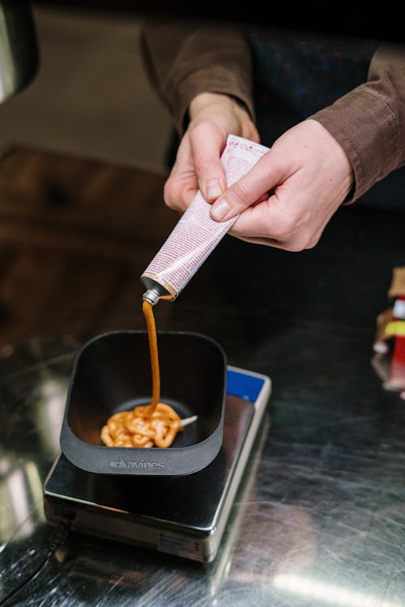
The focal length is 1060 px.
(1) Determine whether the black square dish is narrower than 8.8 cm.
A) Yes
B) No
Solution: B
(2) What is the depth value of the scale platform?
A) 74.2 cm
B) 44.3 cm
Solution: A
